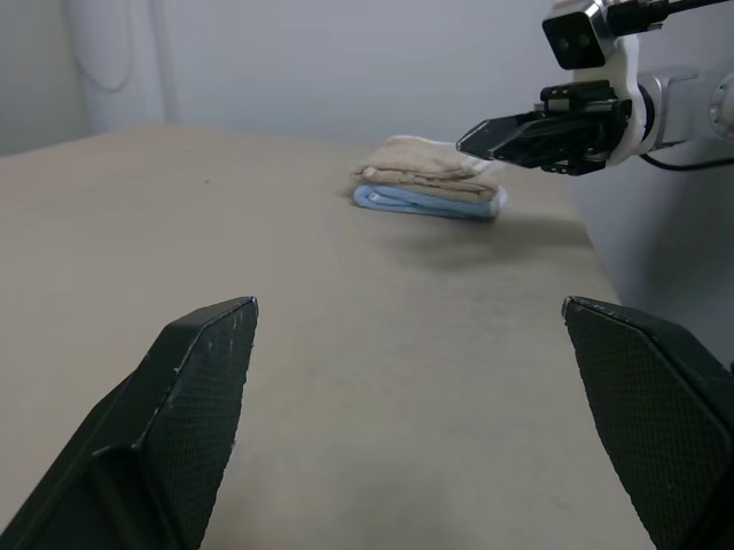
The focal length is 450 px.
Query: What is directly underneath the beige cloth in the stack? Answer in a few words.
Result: A light blue cloth
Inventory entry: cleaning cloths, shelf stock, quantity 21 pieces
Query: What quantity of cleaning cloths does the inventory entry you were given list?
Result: The inventory entry lists 21 pieces.
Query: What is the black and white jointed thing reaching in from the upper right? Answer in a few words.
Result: Another robot arm with a gripper
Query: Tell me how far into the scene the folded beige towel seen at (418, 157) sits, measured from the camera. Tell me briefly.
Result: Estimated at 509 mm.
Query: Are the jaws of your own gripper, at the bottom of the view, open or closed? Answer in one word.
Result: Open
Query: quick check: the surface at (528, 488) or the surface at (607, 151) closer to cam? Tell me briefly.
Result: Closer: the surface at (528, 488)
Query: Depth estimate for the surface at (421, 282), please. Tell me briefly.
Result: Approximately 359 mm.
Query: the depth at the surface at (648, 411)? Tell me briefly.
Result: Looks like 72 mm.
